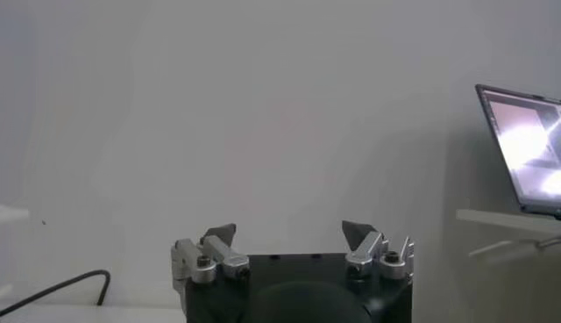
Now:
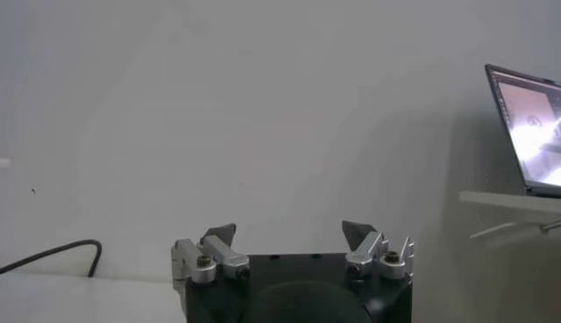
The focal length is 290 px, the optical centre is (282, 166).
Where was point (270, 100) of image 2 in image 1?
[269, 126]
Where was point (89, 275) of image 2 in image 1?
[98, 303]
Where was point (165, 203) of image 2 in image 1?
[170, 230]
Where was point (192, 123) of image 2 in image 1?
[195, 151]
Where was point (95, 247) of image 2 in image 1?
[104, 277]
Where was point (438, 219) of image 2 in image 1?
[438, 236]
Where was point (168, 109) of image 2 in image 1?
[172, 139]
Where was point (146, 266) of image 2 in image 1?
[154, 292]
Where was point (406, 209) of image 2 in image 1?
[405, 227]
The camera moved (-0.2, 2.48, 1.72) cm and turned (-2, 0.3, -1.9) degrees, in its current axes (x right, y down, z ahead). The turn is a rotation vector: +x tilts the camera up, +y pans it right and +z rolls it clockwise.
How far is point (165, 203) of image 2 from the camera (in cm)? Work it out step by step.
Same point in image 1: (170, 230)
Lens distortion: small
With the camera's turn undone = (170, 230) rotated by (2, -0.3, 1.9) degrees = (167, 216)
Shift in y = 216 - 203 = 13 px
Pixels from centre = 216 - 166 = 50 px
Depth = (focal length * move down - pixels from centre * move ahead) / shift = (290 * 2.48 - 50 * 1.72) / 13 = (719.2 - 86) / 13 = 633.2 / 13 = 48.7 cm
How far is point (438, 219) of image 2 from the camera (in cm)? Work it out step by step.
Same point in image 1: (438, 236)
Lens distortion: small
With the camera's turn undone = (438, 236) rotated by (2, -0.3, 1.9) degrees = (433, 230)
Shift in y = 230 - 219 = 11 px
Pixels from centre = 230 - 166 = 64 px
Depth = (focal length * move down - pixels from centre * move ahead) / shift = (290 * 2.48 - 64 * 1.72) / 11 = (719.2 - 110.08) / 11 = 609.12 / 11 = 55.4 cm
